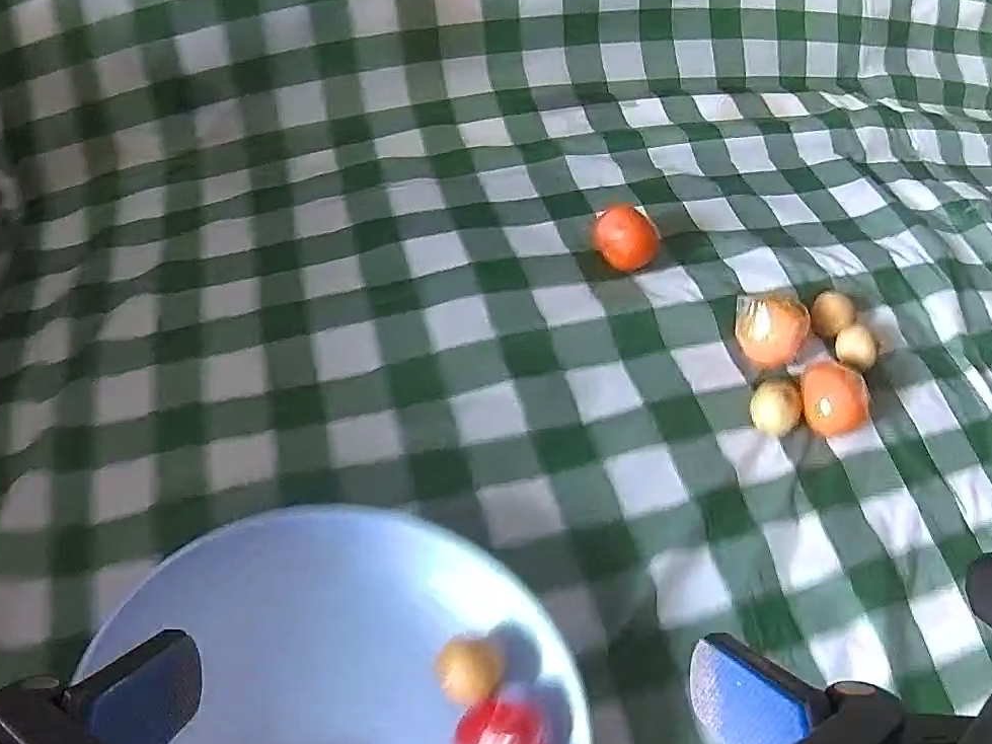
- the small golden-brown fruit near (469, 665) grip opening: 2.4 centimetres
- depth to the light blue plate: 29.1 centimetres
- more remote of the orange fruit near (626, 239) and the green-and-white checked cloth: the green-and-white checked cloth
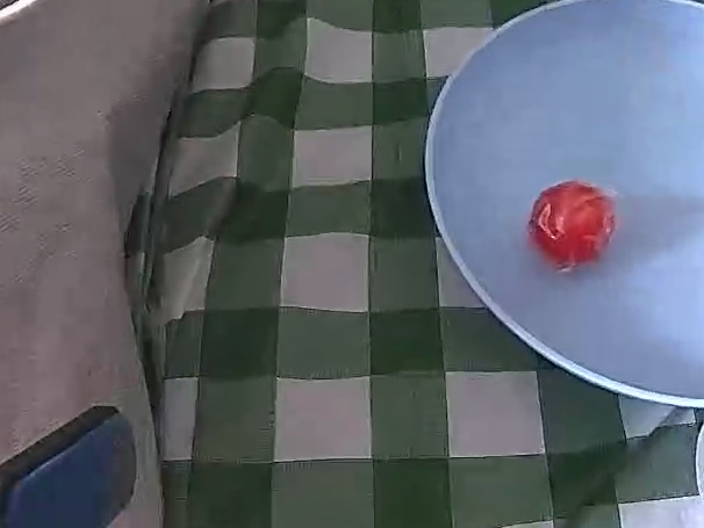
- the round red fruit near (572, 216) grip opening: 3.0 centimetres
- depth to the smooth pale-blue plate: 35.9 centimetres
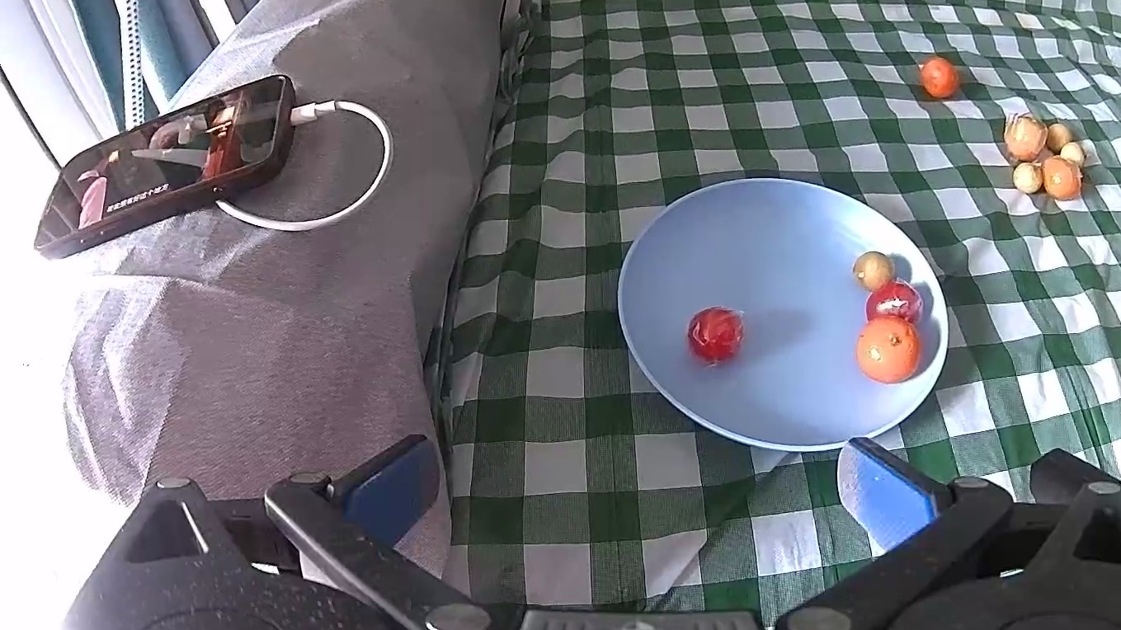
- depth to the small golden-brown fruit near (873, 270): 35.3 centimetres
